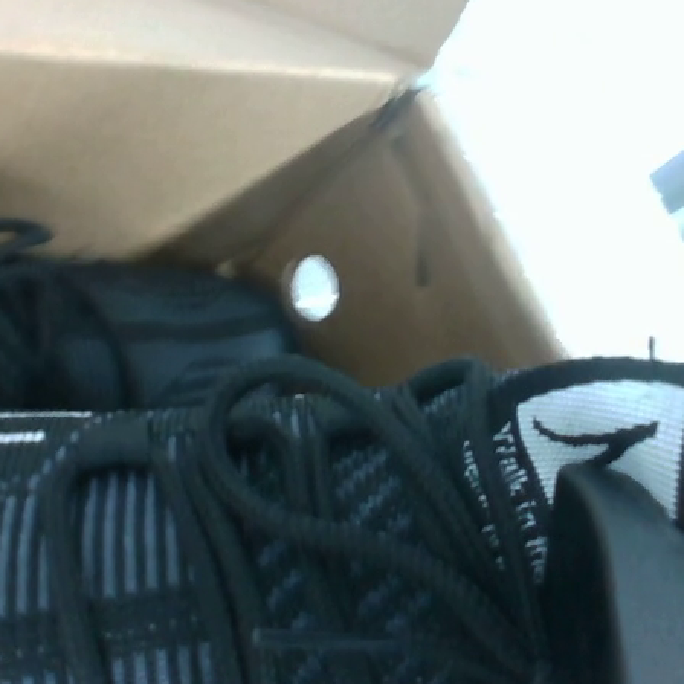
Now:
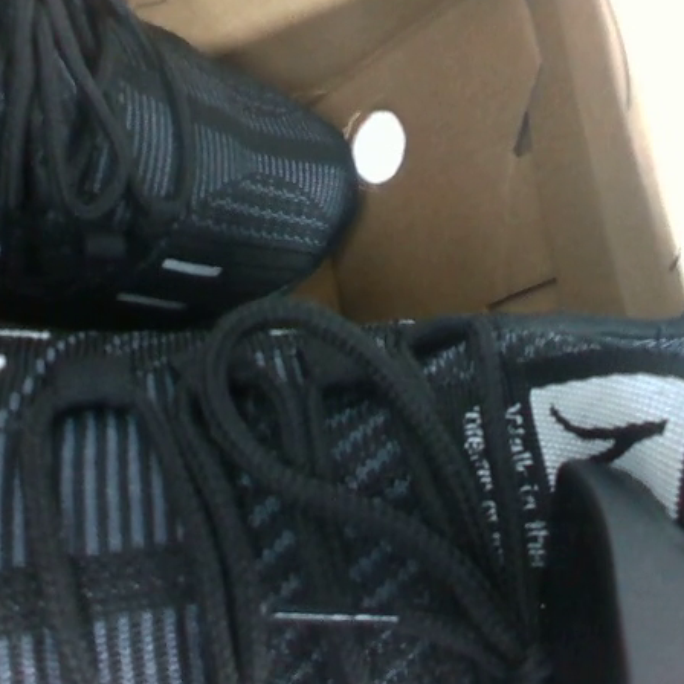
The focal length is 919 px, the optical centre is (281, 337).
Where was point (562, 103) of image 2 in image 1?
[442, 242]
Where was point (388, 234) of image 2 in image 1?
[335, 364]
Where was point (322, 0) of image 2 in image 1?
[229, 195]
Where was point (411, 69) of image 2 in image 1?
[322, 225]
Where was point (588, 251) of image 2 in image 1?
[490, 362]
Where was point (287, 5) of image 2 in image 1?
[201, 206]
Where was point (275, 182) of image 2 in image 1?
[215, 362]
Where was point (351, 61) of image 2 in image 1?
[272, 226]
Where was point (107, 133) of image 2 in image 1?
[53, 389]
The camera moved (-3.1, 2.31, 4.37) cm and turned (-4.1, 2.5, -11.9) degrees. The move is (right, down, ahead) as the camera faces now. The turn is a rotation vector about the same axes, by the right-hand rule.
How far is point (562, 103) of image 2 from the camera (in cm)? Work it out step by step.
Same point in image 1: (442, 242)
Lens distortion: small
Corrected for the turn = (442, 242) rotated by (4.1, -2.5, 11.9) degrees = (425, 208)
Shift in x = 425 - 562 = -137 px
Pixels from centre = 425 - 281 = 144 px
Depth = (focal length × move right - pixels from centre × move ahead) / shift = (919 × (-3.1) - 144 × 4.37) / (-137) = (-2848.9 - 629.28) / (-137) = -3478.18 / (-137) = 25.4 cm
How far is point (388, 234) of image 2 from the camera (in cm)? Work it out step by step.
Same point in image 1: (335, 364)
Lens distortion: small
Corrected for the turn = (335, 364) rotated by (4.1, -2.5, 11.9) degrees = (295, 305)
Shift in x = 295 - 388 = -93 px
Pixels from centre = 295 - 281 = 14 px
Depth = (focal length × move right - pixels from centre × move ahead) / shift = (919 × (-3.1) - 14 × 4.37) / (-93) = (-2848.9 - 61.18) / (-93) = -2910.08 / (-93) = 31.3 cm
